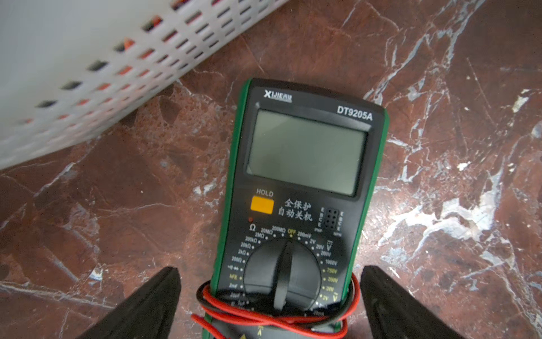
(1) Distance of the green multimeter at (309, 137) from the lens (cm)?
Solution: Maybe 10.7 centimeters.
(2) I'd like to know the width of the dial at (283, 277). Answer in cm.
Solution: About 4.4 centimeters across.
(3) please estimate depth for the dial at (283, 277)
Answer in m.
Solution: Roughly 0.105 meters.
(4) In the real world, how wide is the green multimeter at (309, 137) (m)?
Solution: The green multimeter at (309, 137): about 0.080 meters.
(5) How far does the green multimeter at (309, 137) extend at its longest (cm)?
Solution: 12.0 centimeters.
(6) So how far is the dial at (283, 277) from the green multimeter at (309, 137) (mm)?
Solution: That's roughly 74 millimeters.
